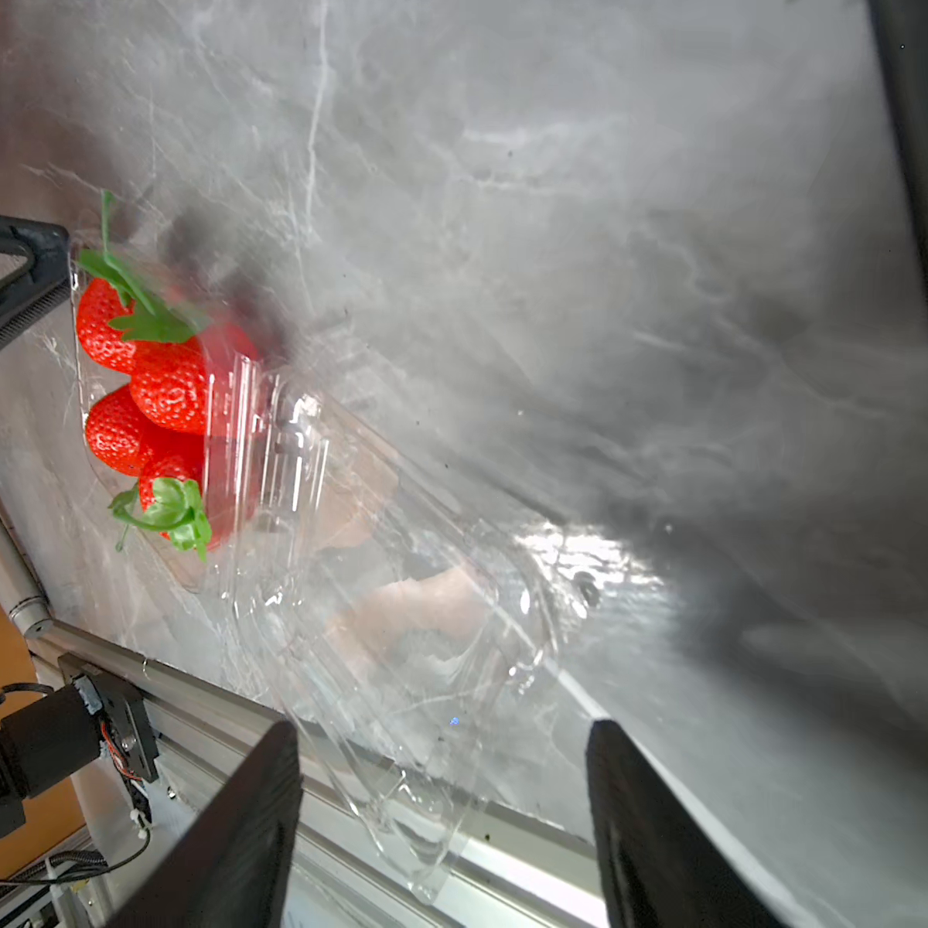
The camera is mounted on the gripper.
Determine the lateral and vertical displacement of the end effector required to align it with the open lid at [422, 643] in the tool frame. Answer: 0.008m to the left, then 0.033m down
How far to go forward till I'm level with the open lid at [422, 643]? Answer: 0.057m
